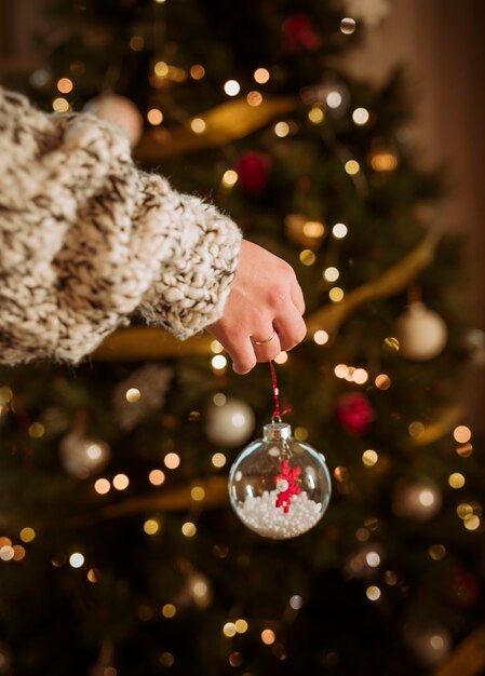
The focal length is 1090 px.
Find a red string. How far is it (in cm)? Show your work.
Pixel: (275, 392)
Edges: (270, 361), (278, 419)
Apparent size = sqrt((278 - 270)**2 + (419 - 361)**2) = 59 px
Physical size ~ 4.4 cm
Depth = focal length * physical size / apparent size = 1090 * 4.4 / 59 = 81.3 cm
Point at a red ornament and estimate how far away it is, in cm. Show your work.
Pixel: (286, 485)
Edges: (285, 513), (288, 462)
Apparent size = sqrt((288 - 285)**2 + (513 - 462)**2) = 51 px
Physical size ~ 3.7 cm
Depth = focal length * physical size / apparent size = 1090 * 3.7 / 51 = 79.1 cm
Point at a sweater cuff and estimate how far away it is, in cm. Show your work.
Pixel: (191, 267)
Edges: (180, 338), (202, 202)
Apparent size = sqrt((202 - 180)**2 + (338 - 202)**2) = 138 px
Physical size ~ 8.8 cm
Depth = focal length * physical size / apparent size = 1090 * 8.8 / 138 = 69.5 cm
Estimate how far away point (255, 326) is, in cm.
73.1
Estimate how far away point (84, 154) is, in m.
0.65
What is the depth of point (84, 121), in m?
0.67
